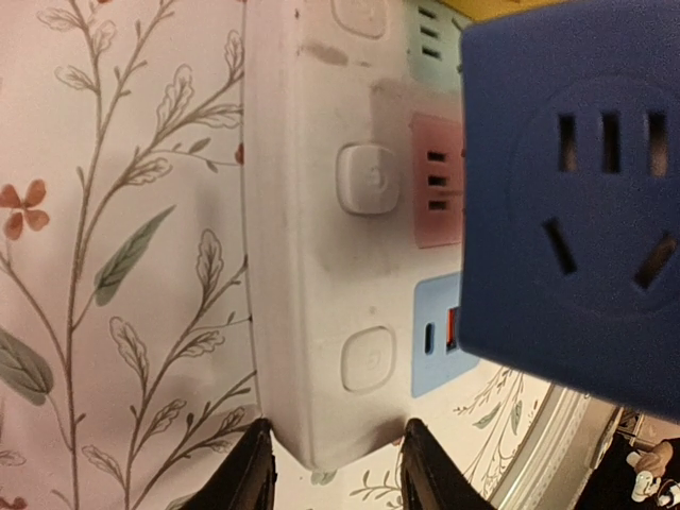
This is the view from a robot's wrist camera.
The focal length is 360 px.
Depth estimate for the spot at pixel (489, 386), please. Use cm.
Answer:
17.6 centimeters
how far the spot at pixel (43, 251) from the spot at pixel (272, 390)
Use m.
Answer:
0.066 meters
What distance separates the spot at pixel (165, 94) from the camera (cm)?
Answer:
7.7 centimeters
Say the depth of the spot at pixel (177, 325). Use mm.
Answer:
85 millimeters
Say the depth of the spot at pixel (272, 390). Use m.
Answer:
0.087 meters
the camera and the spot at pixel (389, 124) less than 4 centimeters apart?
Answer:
no
